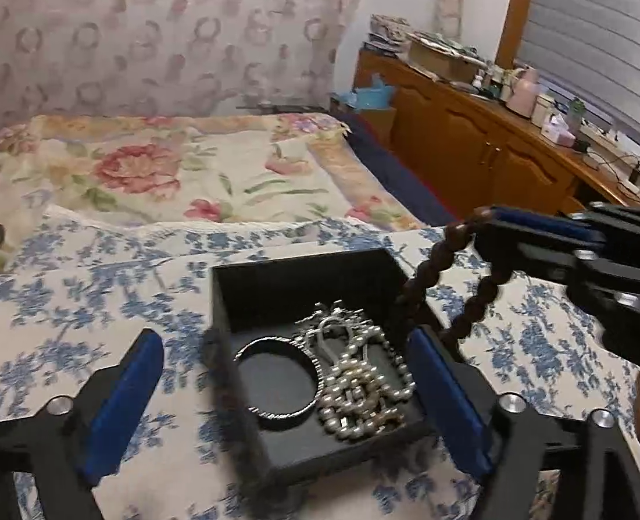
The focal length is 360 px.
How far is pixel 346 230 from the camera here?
0.671 m

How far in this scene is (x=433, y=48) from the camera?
1.478 metres

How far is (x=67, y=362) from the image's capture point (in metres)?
0.190

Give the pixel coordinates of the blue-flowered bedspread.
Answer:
(54, 317)

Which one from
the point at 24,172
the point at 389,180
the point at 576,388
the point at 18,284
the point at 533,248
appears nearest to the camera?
the point at 533,248

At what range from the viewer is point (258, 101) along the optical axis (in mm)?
1948

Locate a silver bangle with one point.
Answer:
[278,384]

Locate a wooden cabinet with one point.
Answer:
[479,137]

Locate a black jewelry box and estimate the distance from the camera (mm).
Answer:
(316, 352), 248 mm

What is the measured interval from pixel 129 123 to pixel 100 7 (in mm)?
851

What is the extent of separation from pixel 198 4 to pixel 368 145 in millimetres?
1193

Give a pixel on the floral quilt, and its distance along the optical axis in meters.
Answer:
[182, 178], 0.893 meters

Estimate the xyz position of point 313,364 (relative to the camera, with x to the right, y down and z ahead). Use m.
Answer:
(-0.003, 0.071, 0.234)

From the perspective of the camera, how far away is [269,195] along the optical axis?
91.8 cm

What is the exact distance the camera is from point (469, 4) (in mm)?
1603

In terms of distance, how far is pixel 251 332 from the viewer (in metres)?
0.243

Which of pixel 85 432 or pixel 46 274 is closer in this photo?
pixel 85 432

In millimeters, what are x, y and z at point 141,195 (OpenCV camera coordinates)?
(-440, -156, 796)

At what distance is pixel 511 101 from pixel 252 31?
140.0 centimetres

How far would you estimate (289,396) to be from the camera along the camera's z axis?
0.714 feet

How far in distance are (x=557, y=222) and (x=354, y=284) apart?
0.514 feet

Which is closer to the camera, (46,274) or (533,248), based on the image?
(533,248)
